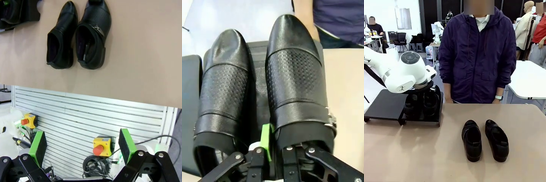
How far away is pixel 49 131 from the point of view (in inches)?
31.15

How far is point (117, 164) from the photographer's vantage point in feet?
1.80

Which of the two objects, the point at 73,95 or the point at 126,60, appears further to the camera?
the point at 73,95

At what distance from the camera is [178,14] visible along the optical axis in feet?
1.05

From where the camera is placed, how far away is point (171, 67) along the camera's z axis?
0.36 meters

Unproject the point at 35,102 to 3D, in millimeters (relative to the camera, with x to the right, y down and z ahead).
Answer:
(-347, 72, 818)

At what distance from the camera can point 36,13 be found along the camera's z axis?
21.05 inches

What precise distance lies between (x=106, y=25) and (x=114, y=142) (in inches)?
19.06

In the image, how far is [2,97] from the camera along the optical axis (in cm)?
233.0

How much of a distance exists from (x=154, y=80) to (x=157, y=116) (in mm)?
198

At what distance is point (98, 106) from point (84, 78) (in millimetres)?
185

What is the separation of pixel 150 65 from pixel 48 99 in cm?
57.5

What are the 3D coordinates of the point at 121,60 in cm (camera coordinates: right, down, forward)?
(9.8, -9.7, 42.7)

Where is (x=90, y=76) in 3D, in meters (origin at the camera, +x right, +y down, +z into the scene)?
(-0.003, -0.049, 0.481)

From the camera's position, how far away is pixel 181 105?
0.35 metres

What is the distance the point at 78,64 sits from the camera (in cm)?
49.6

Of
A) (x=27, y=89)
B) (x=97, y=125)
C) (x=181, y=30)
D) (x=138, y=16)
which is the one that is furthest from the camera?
(x=27, y=89)

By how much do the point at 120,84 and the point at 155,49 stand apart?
16.1 centimetres

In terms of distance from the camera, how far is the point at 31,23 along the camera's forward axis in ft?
1.93

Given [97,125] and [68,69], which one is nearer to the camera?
[68,69]

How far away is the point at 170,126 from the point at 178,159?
3.234 feet

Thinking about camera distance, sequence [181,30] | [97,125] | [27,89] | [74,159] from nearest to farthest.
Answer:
[181,30]
[97,125]
[74,159]
[27,89]

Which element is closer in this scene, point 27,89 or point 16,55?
point 16,55
